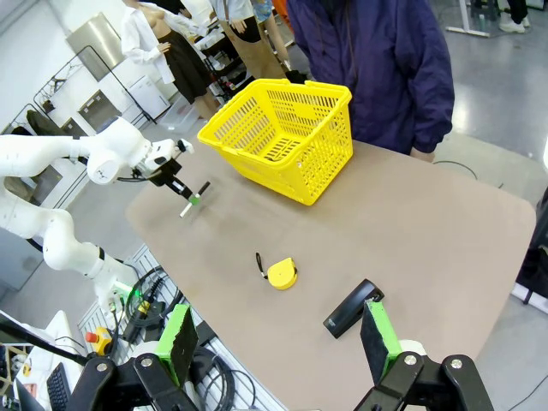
**Question:** Give the 3D distance separating the basket at 321,132 and the surface at 120,96. Measure in centimeters. Return JSON.
**Answer:** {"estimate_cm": 384.8}

**Question:** Give the 3D distance separating the surface at 118,79 and the surface at 35,387. Measure in centimeters. Return JSON.
**Answer:** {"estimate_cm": 368.1}

**Question:** Give the 3D distance separating the surface at 442,106 and the surface at 409,294. Measure in centimeters. Return JSON.
**Answer:** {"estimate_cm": 43.3}

**Question:** Give the 3D distance separating the surface at 114,268 and the surface at 217,223. Measure in centimeters. Return JSON.
**Answer:** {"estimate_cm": 42.7}

